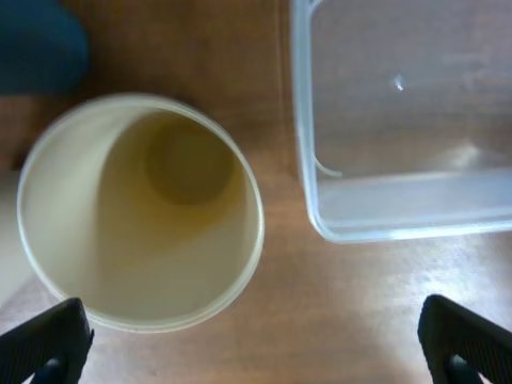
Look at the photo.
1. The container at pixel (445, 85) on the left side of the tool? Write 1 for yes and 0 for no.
0
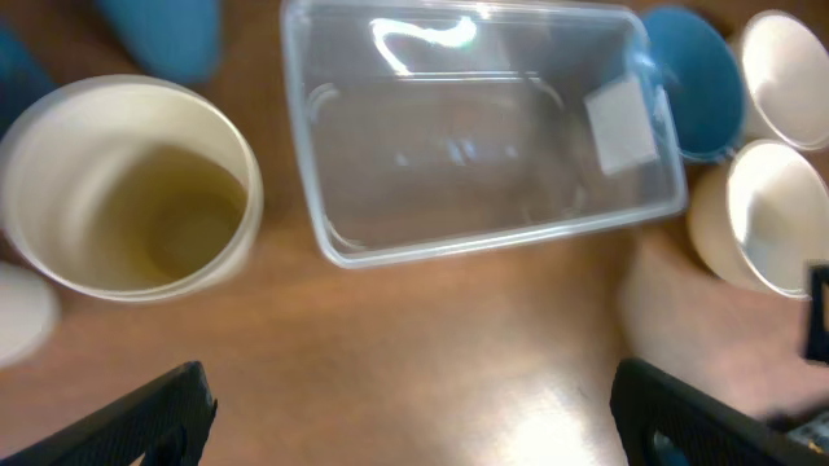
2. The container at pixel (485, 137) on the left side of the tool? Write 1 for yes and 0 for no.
0
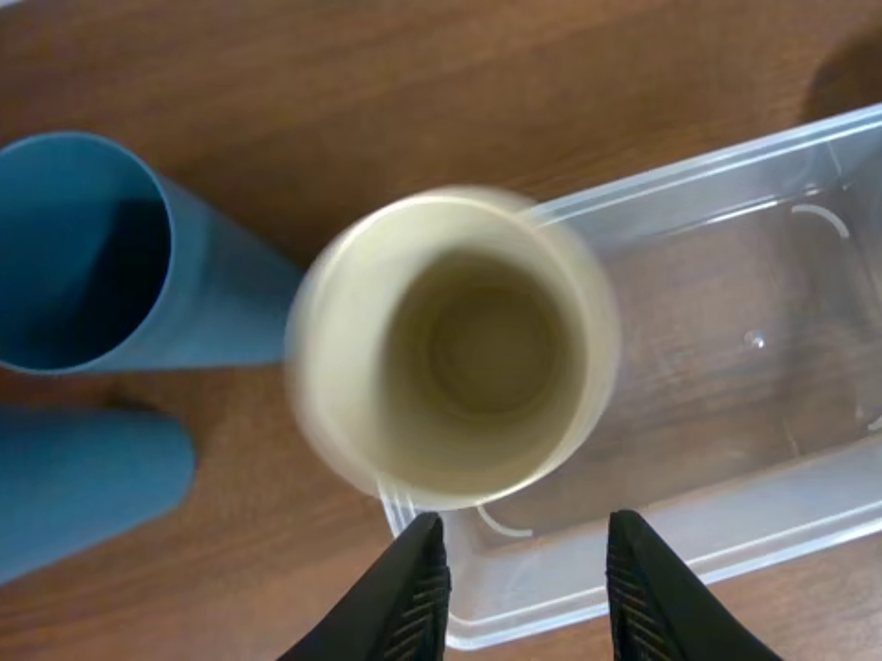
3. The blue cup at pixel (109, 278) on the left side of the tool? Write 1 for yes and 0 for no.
1
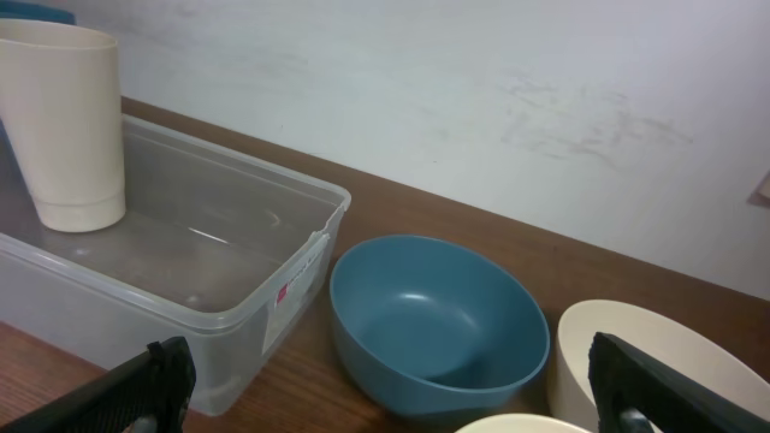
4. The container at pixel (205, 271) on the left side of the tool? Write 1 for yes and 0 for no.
1
